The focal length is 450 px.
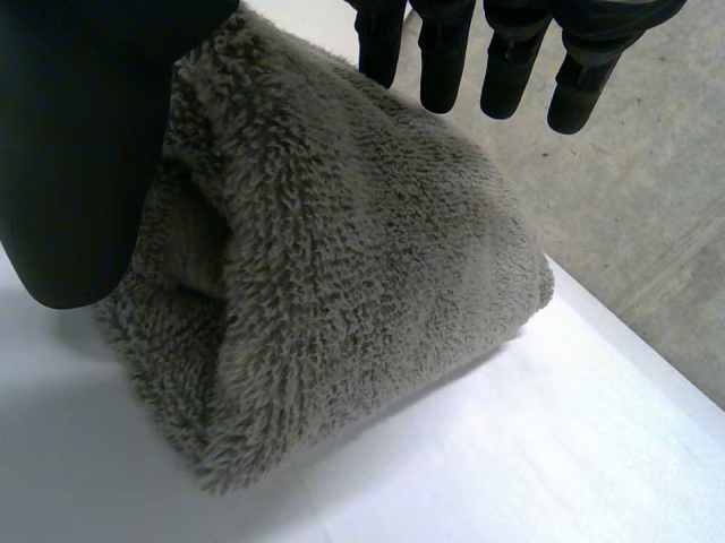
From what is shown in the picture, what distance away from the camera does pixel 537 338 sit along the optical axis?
28.7cm

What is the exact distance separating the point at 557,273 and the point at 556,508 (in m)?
0.42

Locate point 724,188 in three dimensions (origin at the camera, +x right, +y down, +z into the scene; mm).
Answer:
(402, -87, 485)

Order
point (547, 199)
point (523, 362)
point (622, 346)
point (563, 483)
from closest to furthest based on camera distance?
point (563, 483), point (523, 362), point (622, 346), point (547, 199)

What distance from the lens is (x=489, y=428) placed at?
17.8 centimetres

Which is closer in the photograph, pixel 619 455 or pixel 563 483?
pixel 563 483

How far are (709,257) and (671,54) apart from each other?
24.4 cm

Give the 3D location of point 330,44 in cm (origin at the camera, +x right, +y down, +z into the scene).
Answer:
(-4.6, -35.9, 71.4)

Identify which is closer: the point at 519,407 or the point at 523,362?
the point at 519,407

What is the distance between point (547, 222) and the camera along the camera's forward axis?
608mm

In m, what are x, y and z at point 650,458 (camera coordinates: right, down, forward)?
(0.160, 0.104, 0.241)

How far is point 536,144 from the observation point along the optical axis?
623 mm

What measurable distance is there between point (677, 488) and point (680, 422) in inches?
4.93

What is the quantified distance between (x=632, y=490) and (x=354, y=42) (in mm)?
734

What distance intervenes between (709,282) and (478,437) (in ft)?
1.55

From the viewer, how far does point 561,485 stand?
0.17m

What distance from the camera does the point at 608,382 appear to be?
302 millimetres

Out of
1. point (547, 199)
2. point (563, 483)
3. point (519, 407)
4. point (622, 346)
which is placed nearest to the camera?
point (563, 483)

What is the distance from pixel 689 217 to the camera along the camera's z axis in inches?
19.83

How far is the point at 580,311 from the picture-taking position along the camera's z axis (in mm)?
433

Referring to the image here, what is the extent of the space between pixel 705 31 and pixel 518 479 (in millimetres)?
591

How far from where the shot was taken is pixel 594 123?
22.60 inches

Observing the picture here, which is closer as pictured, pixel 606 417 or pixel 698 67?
pixel 606 417
